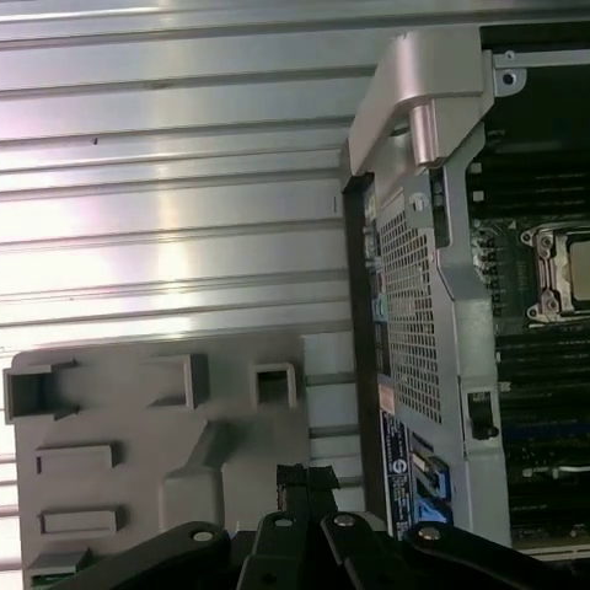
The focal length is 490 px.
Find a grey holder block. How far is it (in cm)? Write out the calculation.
Position in the image: (95, 523)
Opposite edges: (39, 527), (118, 522)
Span in the image = √((118 − 39)² + (527 − 522)²) = 79 px
Real span ≈ 5.7 cm
Depth = focal length × real span ÷ span in the image = 490 × 5.7 ÷ 79 = 35.4 cm
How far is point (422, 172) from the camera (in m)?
0.23
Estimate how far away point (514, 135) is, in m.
0.33
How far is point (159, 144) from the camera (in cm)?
37.7
